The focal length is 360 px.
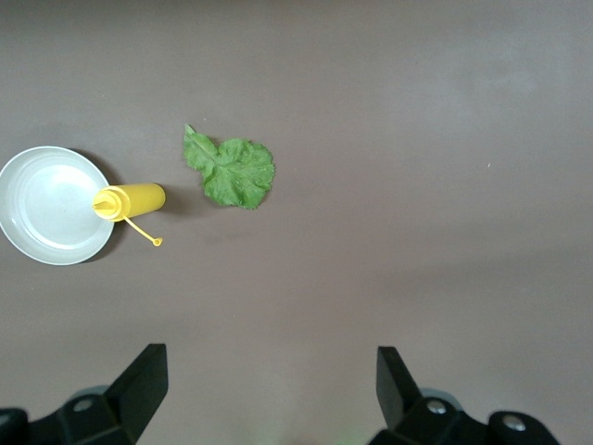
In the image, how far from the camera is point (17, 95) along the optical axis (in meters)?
0.581

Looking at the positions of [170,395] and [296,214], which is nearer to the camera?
[296,214]

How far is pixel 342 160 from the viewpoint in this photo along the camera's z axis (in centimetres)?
60.1

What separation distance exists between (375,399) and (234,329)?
296 mm

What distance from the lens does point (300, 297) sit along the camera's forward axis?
0.639 m

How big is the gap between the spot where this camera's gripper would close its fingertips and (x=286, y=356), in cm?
52.7

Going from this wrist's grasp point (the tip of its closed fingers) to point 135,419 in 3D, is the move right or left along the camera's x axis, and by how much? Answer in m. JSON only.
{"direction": "left", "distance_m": 0.045}

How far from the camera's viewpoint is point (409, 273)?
0.633m

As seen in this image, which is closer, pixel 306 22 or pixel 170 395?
pixel 306 22

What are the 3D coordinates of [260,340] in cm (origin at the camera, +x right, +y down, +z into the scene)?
(-6.9, 21.2, 65.3)

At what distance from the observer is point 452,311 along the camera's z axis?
2.116 ft

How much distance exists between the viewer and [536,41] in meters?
0.572

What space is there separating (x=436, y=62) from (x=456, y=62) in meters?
0.032

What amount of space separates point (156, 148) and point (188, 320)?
306 mm

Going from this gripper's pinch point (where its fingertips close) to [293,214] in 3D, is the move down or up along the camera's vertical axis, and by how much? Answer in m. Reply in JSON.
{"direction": "up", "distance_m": 0.076}

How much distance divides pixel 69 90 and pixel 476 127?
67.3 centimetres

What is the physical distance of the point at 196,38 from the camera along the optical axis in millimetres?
569

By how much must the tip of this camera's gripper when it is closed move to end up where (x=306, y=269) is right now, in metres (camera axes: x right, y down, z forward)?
(0.024, 0.020, 0.467)

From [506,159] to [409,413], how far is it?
61.4 cm

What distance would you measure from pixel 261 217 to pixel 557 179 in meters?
0.510

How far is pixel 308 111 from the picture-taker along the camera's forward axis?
1.929 feet

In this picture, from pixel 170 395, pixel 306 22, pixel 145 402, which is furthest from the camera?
pixel 170 395

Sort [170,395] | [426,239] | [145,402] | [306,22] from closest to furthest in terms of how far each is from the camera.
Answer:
[145,402] → [306,22] → [426,239] → [170,395]

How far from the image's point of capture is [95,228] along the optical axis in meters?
0.605

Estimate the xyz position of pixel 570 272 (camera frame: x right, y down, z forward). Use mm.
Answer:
(485, 86, 634)

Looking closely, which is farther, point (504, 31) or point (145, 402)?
point (504, 31)

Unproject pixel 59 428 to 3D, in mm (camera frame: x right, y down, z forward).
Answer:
(-65, 56, 97)
